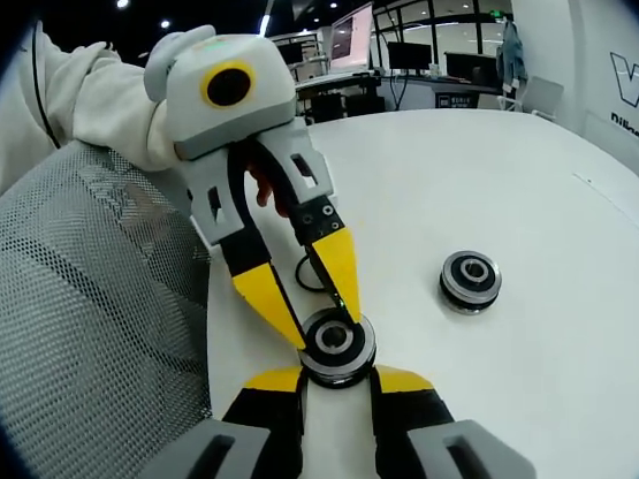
* **true distance point 420,411 to point 395,164:** 0.30 m
* **point 388,103 vs point 326,172 nearer:** point 326,172
* **depth of point 382,331:** 0.13 m
* **farther of point 395,164 and point 225,168:** point 395,164
* **estimated depth of point 420,411:** 0.07 m
* **3D dist point 388,103 to point 382,331:** 2.62 m
